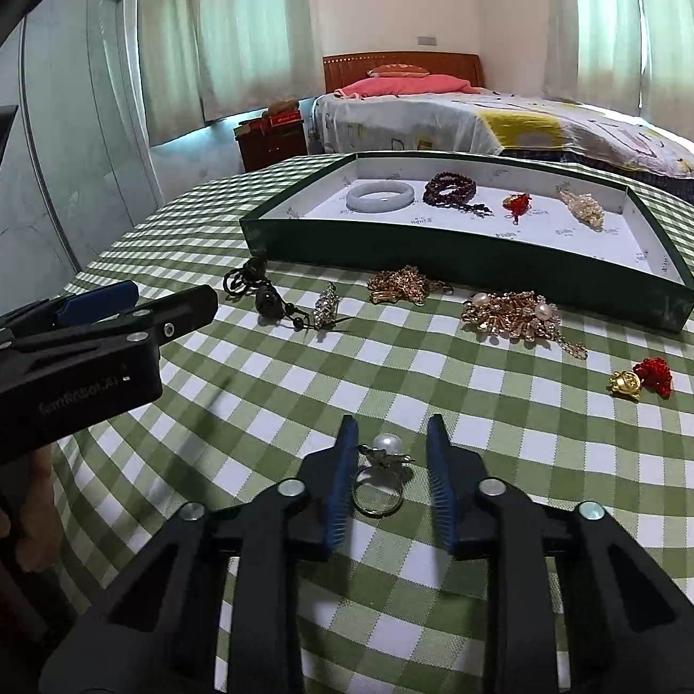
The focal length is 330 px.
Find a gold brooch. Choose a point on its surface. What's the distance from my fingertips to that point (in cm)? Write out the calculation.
Where the fingertips would meet: at (395, 435), depth ≈ 12.9 cm
Gold brooch: at (407, 286), depth ≈ 19.2 cm
Ahead = object depth - fingertip depth = 19.2 - 12.9 = 6.3 cm
Right of the fingertips ≈ 0.7 cm
Down from the fingertips ≈ -7.1 cm
Straight-line distance = sqrt(ahead^2 + right^2 + down^2) = sqrt(6.3^2 + 0.7^2 + (-7.1)^2) = 9.5 cm
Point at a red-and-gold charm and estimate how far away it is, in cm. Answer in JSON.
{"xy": [646, 377], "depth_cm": 13.1}
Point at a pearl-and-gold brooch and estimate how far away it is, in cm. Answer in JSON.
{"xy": [516, 315], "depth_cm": 16.4}
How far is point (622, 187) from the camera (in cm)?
26.3
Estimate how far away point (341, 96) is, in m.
1.732
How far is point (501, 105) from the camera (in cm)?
69.1
